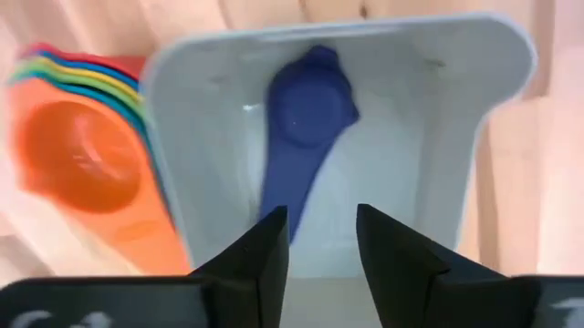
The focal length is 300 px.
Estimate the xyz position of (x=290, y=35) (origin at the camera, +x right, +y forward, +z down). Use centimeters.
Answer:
(-0.2, 15.9, -7.1)

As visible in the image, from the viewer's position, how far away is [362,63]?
6.87 inches

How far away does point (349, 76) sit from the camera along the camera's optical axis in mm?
179

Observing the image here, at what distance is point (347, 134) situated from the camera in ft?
0.636

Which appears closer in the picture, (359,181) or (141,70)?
(141,70)

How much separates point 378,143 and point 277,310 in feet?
0.465

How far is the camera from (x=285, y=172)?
7.69 inches

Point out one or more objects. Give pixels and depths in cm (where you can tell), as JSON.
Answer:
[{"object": "pale grey-blue basket", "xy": [438, 108], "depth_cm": 18.3}, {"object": "dark blue measuring cup", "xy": [306, 118]}]

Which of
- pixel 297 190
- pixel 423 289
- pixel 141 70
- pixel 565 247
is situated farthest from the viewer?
pixel 565 247

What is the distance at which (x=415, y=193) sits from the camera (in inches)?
8.22

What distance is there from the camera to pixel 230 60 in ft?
0.572

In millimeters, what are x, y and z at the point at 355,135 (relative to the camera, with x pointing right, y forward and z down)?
(40, 194, -21)

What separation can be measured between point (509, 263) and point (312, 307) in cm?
16.3

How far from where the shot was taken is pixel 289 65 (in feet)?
0.566

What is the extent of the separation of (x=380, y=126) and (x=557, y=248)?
17.3 centimetres

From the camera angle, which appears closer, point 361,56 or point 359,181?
point 361,56

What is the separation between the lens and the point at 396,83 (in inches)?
7.04

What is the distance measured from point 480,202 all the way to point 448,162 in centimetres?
4.6
